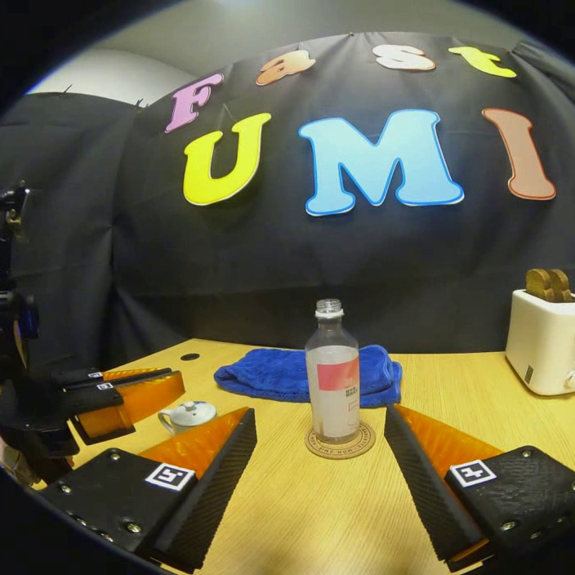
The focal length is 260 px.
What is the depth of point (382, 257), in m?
0.584
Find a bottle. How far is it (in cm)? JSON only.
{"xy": [332, 349], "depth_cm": 27.1}
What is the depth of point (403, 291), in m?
0.583
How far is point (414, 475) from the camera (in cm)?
8.3
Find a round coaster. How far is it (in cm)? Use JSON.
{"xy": [354, 447], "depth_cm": 28.0}
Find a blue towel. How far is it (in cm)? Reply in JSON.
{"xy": [267, 374], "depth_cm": 47.7}
